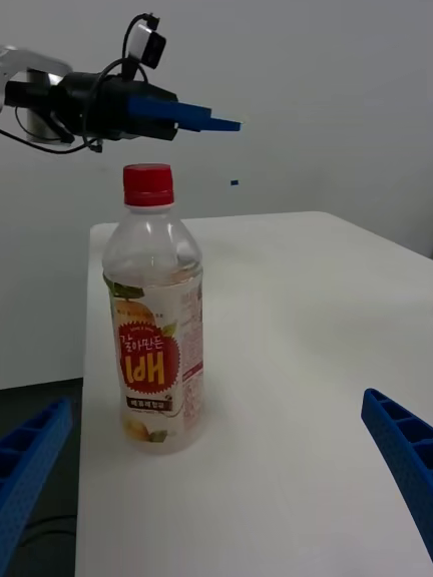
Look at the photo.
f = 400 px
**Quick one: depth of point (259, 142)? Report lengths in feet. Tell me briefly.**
Its depth is about 4.8 ft.

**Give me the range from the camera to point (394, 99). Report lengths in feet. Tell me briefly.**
5.0 ft or so.

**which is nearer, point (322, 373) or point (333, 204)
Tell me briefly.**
It looks like point (322, 373) is nearer.

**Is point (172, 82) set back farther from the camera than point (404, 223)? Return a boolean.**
false

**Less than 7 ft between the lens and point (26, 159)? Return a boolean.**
true

